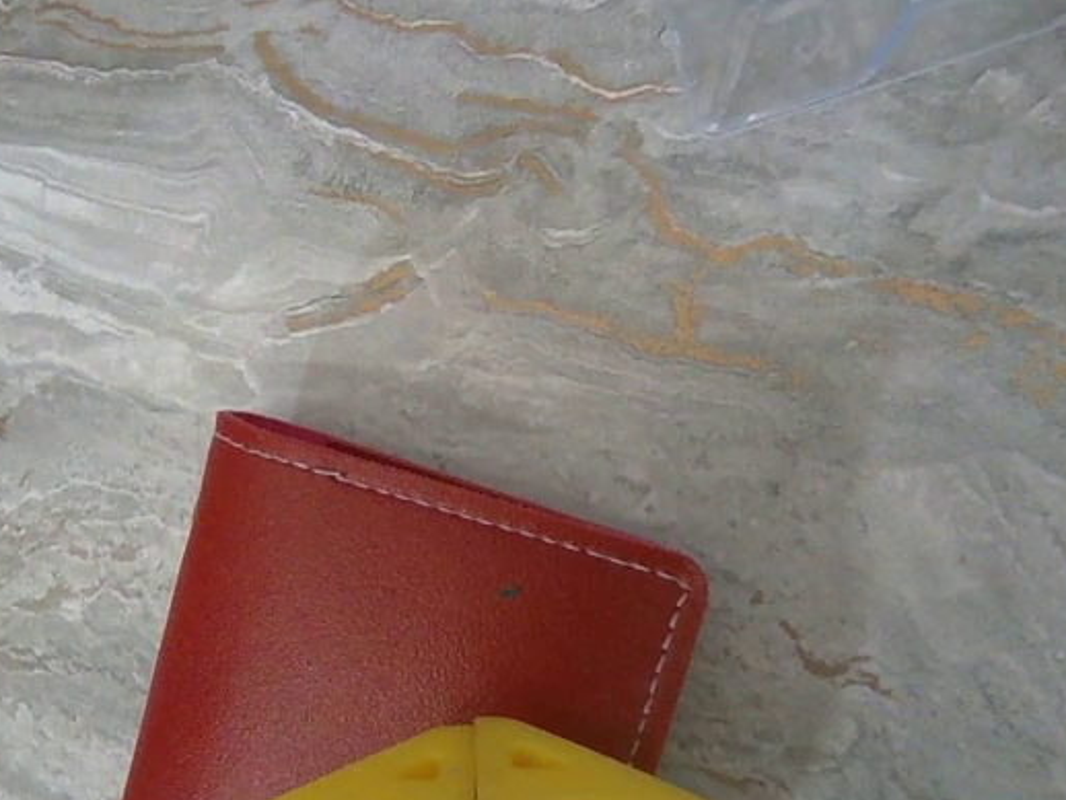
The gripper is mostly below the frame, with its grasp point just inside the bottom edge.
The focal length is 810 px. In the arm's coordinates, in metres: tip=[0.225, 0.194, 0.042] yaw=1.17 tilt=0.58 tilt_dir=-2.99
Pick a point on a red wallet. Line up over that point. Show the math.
Red wallet: at (400, 644)
Going straight down, the gripper lands at: (538, 700)
Offset right in the image ≈ -0.012 m
Offset up in the image ≈ 0.012 m
Image right, in the arm's axes = (cos(yaw), sin(yaw)) = (cos(1.17), sin(1.17)) = (0.390, 0.921)
Image up, in the arm's axes = (-sin(yaw), cos(yaw)) = (-0.921, 0.390)
Move = offset right * image right + offset up * image up = -0.012 * (0.390, 0.921) + 0.012 * (-0.921, 0.390) = (-0.016, -0.006) m
Goal = tip + move = (0.225, 0.194) + (-0.016, -0.006) = (0.209, 0.188) m
Distance to move = sqrt((-0.016)^2 + (-0.006)^2) = 0.017 m
Lined up before moving (within 0.02 m)? 0.017 < 0.02, so yes
